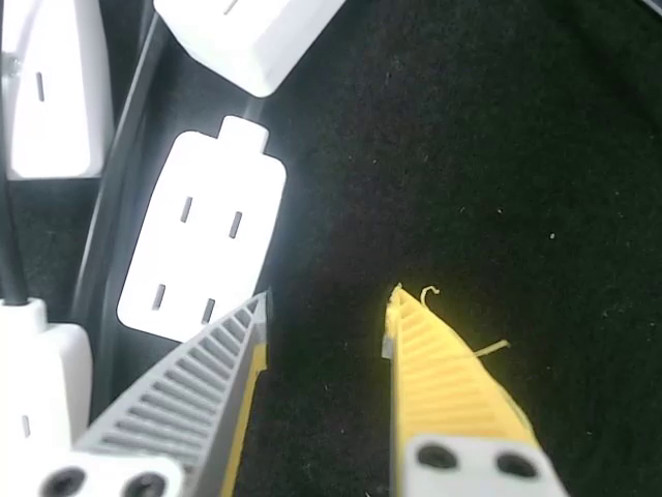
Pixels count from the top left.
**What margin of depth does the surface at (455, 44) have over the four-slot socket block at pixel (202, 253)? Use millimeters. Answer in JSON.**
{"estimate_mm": 24}

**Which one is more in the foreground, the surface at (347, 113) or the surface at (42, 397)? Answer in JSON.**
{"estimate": "surface at (42, 397)"}

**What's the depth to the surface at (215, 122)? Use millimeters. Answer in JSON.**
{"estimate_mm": 123}

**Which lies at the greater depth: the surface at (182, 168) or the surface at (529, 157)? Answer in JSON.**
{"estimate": "surface at (529, 157)"}

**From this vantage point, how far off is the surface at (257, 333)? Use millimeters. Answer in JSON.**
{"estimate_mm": 111}

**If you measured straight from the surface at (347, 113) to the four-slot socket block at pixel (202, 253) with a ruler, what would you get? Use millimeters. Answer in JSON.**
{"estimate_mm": 57}

